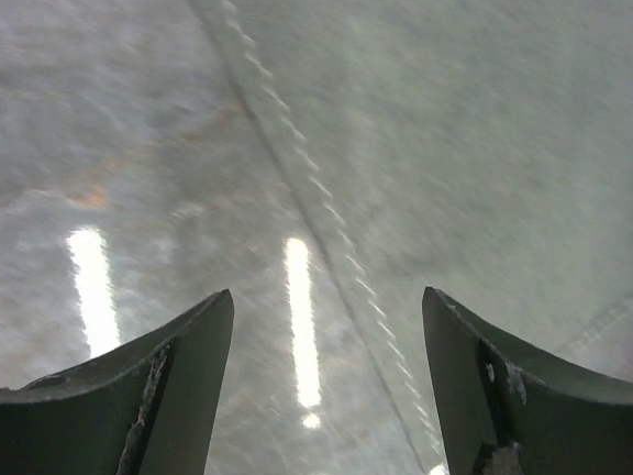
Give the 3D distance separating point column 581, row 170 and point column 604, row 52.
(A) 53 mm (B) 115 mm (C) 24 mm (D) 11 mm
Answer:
B
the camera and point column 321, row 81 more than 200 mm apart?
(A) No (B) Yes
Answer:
B
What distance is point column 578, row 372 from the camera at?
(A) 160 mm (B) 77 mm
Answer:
B
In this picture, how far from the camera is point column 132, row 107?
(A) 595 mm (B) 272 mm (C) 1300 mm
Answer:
B
